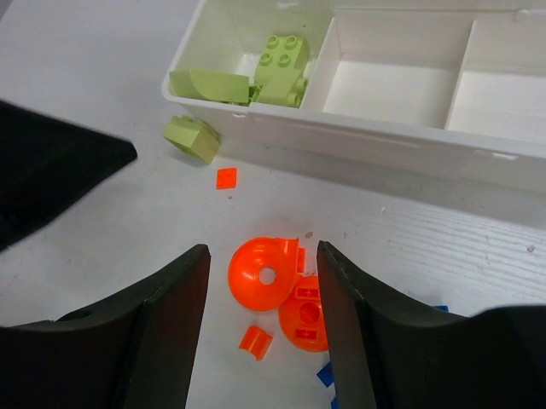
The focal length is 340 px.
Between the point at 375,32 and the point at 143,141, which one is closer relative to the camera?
the point at 375,32

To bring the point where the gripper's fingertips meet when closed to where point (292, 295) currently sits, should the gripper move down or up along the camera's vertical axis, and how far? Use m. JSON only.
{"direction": "down", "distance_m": 0.036}

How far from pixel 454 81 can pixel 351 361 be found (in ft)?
0.700

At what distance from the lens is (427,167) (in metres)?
0.203

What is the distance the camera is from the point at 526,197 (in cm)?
19.6

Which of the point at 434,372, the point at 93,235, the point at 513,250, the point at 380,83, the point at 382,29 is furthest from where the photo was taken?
the point at 93,235

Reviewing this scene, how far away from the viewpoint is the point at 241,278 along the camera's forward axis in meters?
0.223

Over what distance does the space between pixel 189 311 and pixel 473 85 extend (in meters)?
0.225

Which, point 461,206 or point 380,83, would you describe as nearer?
point 461,206

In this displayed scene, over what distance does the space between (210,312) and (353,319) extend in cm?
18.0

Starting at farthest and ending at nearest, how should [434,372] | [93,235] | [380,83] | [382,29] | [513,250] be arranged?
[93,235]
[380,83]
[382,29]
[513,250]
[434,372]

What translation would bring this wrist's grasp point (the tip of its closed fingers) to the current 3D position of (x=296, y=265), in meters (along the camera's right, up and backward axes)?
(0.019, -0.018, -0.064)

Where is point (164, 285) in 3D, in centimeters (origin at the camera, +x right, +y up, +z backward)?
(-3.1, -2.2, -9.5)

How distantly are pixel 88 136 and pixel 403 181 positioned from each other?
18.9 cm

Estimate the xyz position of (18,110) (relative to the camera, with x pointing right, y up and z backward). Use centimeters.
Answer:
(-11.3, 4.3, -14.7)

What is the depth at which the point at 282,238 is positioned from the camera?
0.239 meters

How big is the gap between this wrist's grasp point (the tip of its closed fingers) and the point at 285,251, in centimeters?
7.2

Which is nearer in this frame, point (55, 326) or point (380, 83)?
point (55, 326)

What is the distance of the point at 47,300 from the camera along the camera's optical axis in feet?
0.969

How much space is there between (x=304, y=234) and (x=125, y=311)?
0.552 feet

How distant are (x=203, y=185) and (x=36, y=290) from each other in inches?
7.34

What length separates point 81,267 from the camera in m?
0.293

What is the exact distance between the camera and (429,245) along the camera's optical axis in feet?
0.677

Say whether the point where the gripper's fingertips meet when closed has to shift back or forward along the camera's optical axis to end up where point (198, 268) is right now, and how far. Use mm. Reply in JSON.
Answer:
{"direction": "back", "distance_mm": 23}

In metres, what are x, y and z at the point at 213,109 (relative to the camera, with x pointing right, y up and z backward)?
(-0.040, 0.063, -0.219)

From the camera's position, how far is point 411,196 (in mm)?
218

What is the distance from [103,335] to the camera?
0.058m
